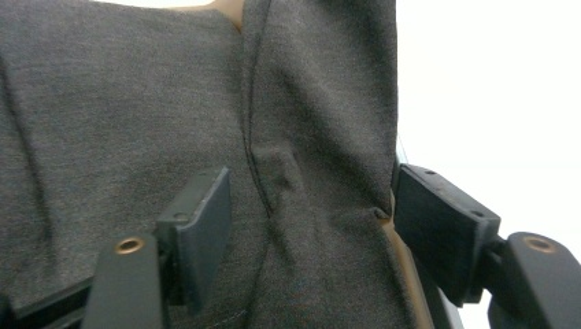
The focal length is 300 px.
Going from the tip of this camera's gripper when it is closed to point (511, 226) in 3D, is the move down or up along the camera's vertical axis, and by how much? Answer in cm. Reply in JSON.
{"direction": "down", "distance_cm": 3.8}

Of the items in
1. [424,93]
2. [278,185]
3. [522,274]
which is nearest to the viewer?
[522,274]

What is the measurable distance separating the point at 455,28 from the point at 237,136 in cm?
24.6

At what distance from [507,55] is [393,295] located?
274 mm

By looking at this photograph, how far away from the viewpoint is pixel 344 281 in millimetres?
99

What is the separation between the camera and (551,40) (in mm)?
280

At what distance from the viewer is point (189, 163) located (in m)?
0.112

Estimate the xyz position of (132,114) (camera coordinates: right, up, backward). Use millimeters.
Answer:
(-61, 19, -114)

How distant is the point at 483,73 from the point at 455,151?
84mm

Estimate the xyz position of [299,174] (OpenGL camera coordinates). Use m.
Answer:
(0.004, -0.004, -0.124)

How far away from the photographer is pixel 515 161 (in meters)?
0.233

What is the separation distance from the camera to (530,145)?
0.786 feet

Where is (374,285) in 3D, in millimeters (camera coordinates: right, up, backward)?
(28, -40, -98)

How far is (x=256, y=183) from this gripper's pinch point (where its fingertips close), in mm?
25

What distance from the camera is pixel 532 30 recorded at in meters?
0.280

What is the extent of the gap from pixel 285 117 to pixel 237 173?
0.107 feet

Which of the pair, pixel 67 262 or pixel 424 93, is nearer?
pixel 67 262

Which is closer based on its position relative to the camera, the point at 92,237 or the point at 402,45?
the point at 92,237

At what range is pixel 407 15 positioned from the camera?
0.859 feet

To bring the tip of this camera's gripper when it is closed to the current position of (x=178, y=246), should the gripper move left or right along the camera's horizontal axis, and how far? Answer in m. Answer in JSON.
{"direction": "left", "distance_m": 0.033}

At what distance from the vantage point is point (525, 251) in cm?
5.7

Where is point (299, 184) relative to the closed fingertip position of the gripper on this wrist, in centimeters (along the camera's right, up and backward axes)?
(-0.6, 0.0, -0.7)

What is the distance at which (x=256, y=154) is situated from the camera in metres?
0.128

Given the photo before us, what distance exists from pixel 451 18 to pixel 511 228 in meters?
0.188

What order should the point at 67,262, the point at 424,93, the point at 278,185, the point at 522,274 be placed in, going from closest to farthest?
the point at 522,274
the point at 67,262
the point at 278,185
the point at 424,93

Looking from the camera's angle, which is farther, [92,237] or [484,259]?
[92,237]

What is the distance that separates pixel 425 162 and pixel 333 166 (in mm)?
128
